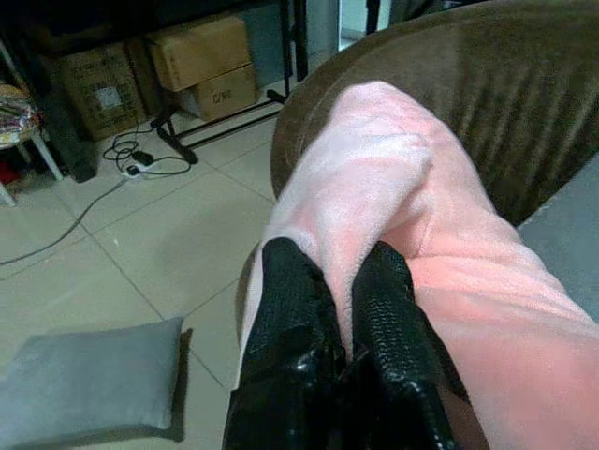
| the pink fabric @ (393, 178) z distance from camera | 9.8 centimeters |
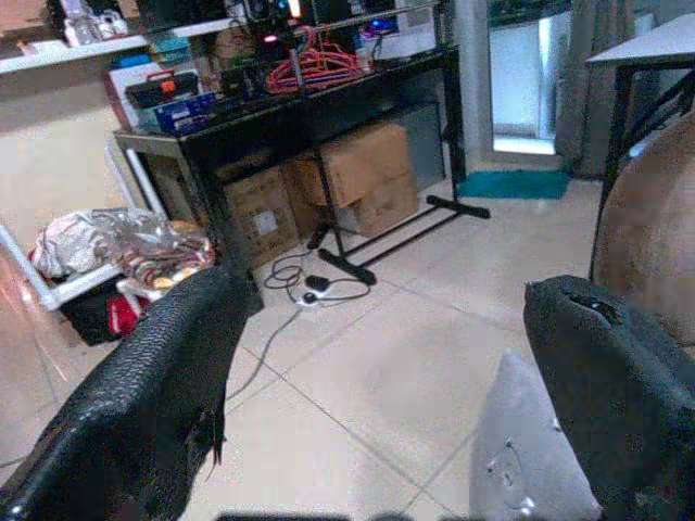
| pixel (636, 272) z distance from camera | 66.4 centimeters |
